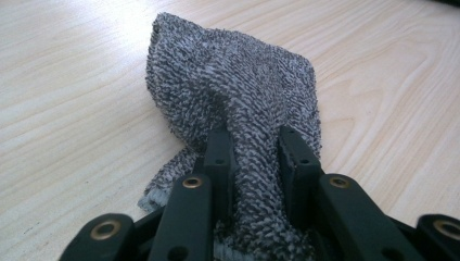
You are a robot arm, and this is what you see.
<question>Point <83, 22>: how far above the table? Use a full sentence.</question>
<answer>Measured up from the table, point <83, 22> is at 0.0in.</answer>
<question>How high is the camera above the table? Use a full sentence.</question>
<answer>The camera is 4.9in above the table.</answer>
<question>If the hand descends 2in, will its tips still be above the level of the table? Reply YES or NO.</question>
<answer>NO</answer>
